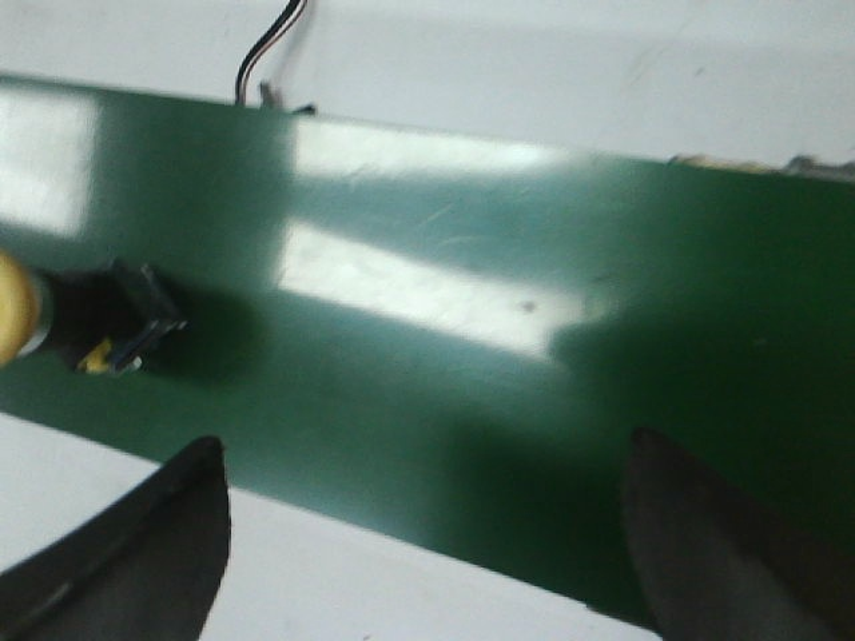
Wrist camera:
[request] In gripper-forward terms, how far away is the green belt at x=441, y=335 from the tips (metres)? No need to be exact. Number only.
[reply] 0.11
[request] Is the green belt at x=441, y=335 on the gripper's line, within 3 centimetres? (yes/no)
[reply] yes
